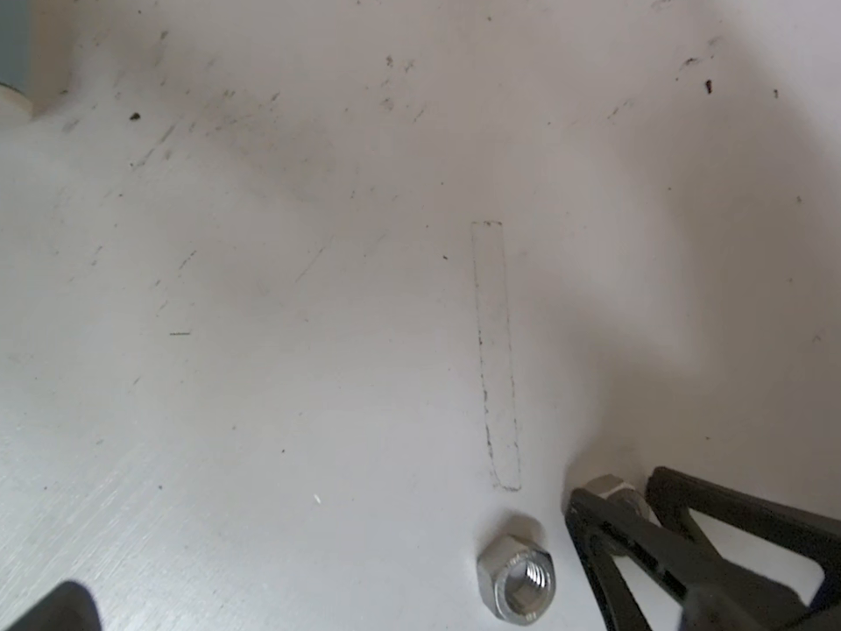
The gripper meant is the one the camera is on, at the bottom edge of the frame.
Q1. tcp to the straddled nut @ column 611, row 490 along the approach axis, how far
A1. About 10.2 cm

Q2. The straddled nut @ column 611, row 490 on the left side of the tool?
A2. No

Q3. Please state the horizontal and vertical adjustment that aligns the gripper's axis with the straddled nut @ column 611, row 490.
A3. Right by 8.4 cm, then down by 7.3 cm

